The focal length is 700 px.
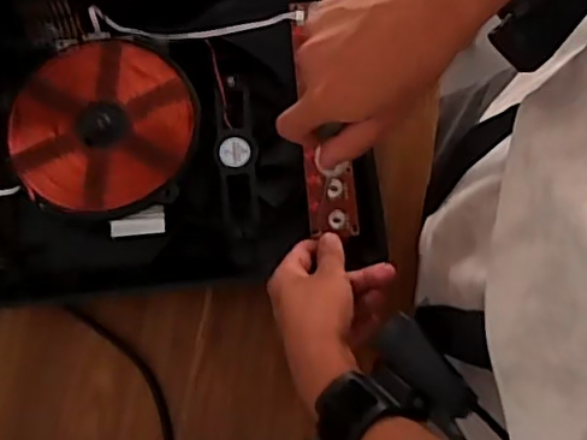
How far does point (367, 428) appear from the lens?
410 millimetres

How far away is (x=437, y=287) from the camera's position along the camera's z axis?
0.535 m

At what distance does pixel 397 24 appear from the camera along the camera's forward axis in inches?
14.00

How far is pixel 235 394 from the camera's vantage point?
1.943 feet

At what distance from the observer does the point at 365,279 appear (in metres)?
0.543

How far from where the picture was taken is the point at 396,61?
0.361 metres

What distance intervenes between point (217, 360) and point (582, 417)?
35.4 centimetres

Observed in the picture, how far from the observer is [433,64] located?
0.360m

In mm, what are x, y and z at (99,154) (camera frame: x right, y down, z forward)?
(-161, -56, 582)

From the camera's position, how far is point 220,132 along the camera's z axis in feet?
1.945

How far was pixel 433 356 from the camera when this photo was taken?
1.444 ft

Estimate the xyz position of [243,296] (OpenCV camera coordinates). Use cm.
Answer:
(-4.1, 6.3, 59.8)

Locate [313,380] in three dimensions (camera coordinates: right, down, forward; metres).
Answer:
(0.013, 0.098, 0.442)
